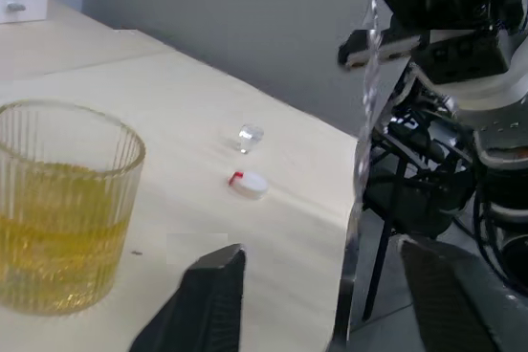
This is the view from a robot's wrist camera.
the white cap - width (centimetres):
3.8
